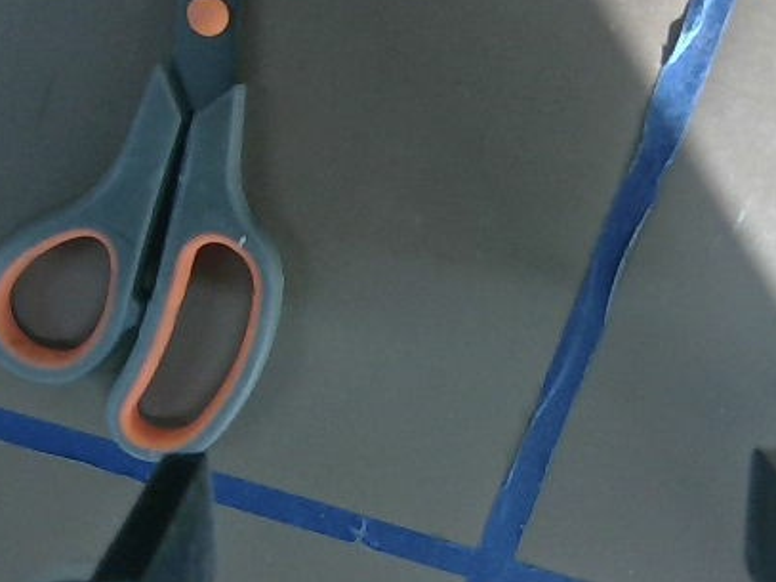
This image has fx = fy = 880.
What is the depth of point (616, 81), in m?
0.206
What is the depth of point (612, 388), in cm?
21.9
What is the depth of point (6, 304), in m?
0.219
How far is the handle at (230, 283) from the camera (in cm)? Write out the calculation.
True size ≈ 3.0 cm
Opposite edges: (160, 262), (280, 298)
Size in the image = √((280 - 160)² + (298 - 262)²) = 125 px
Depth = focal length × true size / size in the image = 880 × 3.0 / 125 = 21.1 cm
